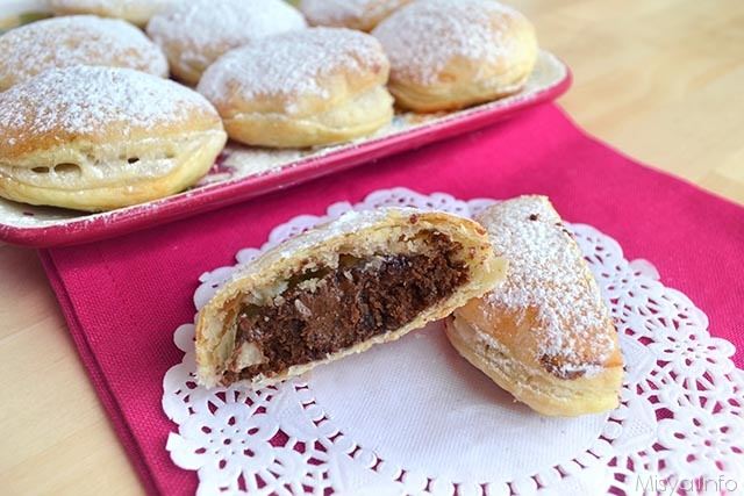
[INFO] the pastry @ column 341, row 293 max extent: 8.2 cm
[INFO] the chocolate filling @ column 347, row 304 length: 7.0 cm
